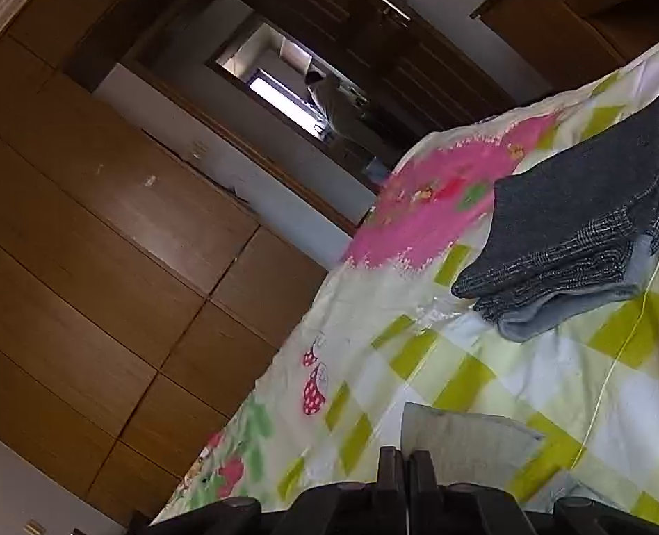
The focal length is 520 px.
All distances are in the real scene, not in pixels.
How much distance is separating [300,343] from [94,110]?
5.990 feet

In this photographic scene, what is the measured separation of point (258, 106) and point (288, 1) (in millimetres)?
1378

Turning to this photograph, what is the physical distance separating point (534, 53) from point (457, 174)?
76.0cm

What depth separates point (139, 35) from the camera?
2.69 metres

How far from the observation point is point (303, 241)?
260.5cm

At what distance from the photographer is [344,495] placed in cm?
8.8

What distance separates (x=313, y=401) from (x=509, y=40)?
4.055 feet

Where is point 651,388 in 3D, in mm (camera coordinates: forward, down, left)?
(247, 65, -182)

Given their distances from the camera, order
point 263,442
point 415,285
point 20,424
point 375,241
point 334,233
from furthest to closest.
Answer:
point 334,233
point 20,424
point 375,241
point 263,442
point 415,285

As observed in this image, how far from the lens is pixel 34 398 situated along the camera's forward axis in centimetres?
220.2

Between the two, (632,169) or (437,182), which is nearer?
(632,169)

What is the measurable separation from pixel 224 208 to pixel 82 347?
93.5cm

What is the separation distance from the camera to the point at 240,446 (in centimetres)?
95.9

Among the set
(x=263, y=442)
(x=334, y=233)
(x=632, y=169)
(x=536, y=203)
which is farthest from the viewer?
(x=334, y=233)

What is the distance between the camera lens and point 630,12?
1011 millimetres

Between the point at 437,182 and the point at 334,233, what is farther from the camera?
the point at 334,233

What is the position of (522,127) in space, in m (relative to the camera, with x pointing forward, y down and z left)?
(0.785, -0.237, -0.307)

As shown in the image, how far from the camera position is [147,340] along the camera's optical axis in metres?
2.29

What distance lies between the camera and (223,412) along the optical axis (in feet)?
7.75

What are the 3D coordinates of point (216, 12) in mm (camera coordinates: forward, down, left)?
(3389, -1870, 859)

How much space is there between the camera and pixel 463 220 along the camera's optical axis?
0.70m

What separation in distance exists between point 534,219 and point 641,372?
18.3cm

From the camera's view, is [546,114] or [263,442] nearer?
[546,114]
